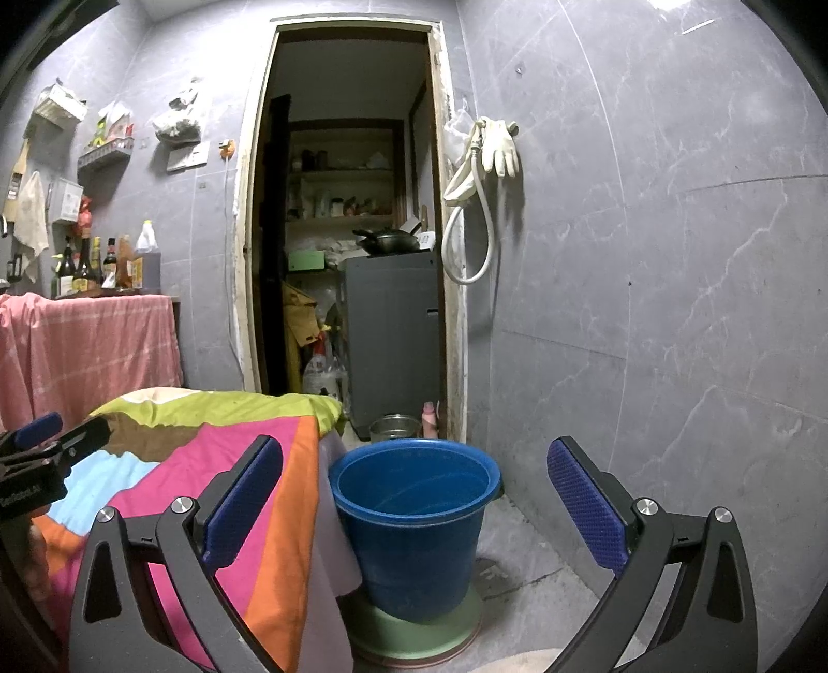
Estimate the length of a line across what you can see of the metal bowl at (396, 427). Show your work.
Actual span ≈ 22.0 cm
Edge pixels: (370, 430), (420, 424)
Span in the image = √((420 − 370)² + (430 − 424)²) = 50 px
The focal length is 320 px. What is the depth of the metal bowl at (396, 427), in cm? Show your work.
Distance from the camera = focal length × actual span / span in the image = 320 × 22.0 / 50 = 140.8 cm
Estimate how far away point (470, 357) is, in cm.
109.3
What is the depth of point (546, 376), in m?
0.777
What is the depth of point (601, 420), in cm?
57.5
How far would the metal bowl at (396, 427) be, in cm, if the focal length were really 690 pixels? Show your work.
Distance from the camera = focal length × actual span / span in the image = 690 × 22.0 / 50 = 303.6 cm
